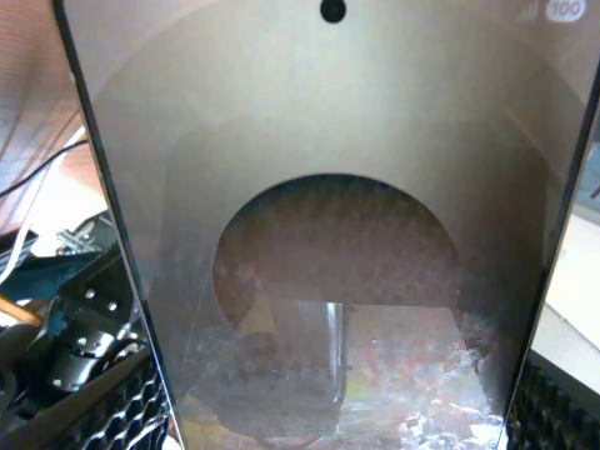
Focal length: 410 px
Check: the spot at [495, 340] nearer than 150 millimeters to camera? yep
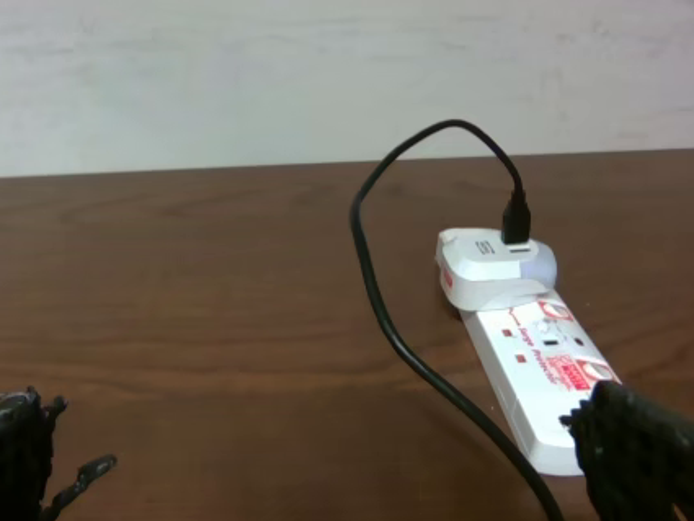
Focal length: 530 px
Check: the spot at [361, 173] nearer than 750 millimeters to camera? yep
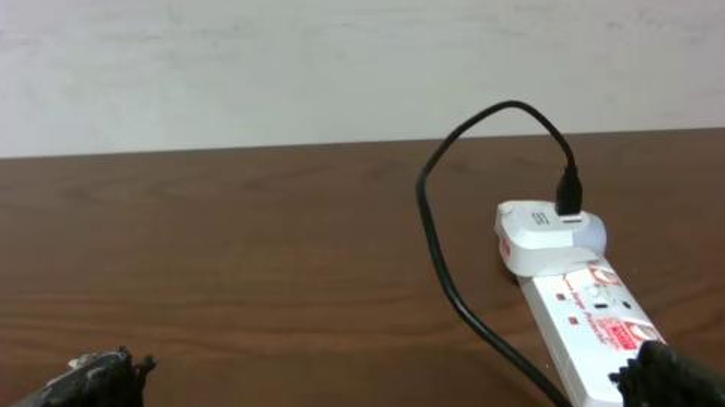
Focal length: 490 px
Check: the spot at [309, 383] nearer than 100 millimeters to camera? nope
